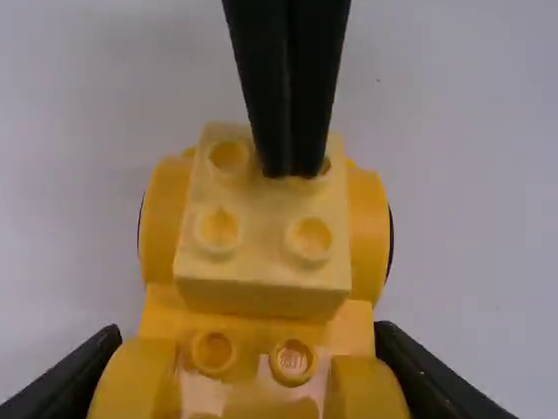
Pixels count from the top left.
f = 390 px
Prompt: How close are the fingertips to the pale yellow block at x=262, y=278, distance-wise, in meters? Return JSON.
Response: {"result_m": 0.035}

